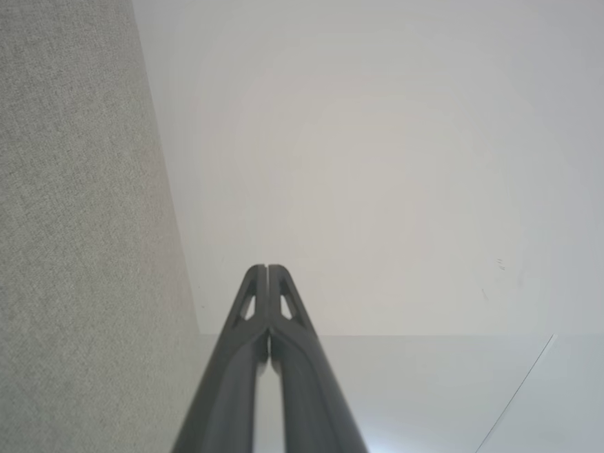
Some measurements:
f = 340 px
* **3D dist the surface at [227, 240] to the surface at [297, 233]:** 14.4 centimetres.
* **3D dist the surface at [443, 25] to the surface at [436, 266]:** 41.1 centimetres.
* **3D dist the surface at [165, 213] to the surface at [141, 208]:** 6.1 centimetres.
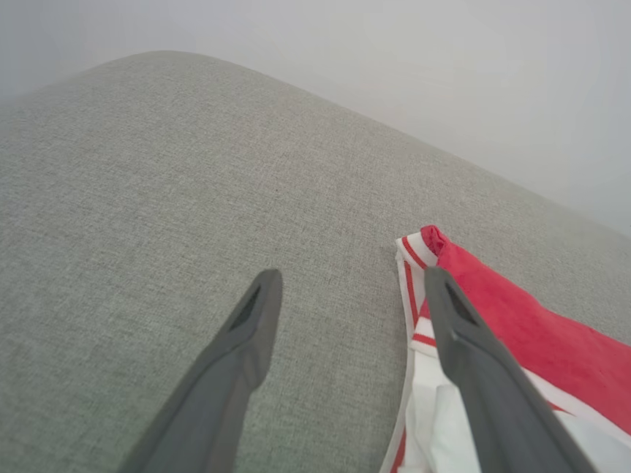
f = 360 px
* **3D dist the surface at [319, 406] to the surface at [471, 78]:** 53.7 centimetres.
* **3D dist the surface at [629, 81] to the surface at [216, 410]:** 67.6 centimetres.
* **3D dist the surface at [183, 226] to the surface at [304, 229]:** 6.8 centimetres.
